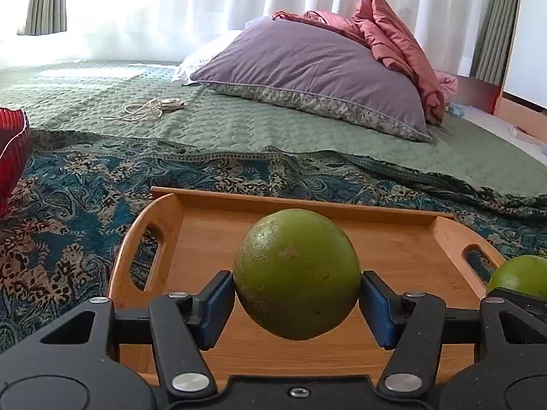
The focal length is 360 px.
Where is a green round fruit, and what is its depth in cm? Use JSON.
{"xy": [296, 268], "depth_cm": 12.8}
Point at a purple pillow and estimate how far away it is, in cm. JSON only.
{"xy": [280, 62], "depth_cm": 95.9}
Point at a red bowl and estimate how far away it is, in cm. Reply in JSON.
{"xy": [3, 132], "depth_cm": 36.5}
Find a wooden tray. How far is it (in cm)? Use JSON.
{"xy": [415, 251], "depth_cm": 39.1}
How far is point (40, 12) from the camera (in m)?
1.12
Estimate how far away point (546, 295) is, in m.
0.17
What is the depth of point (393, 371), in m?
0.06
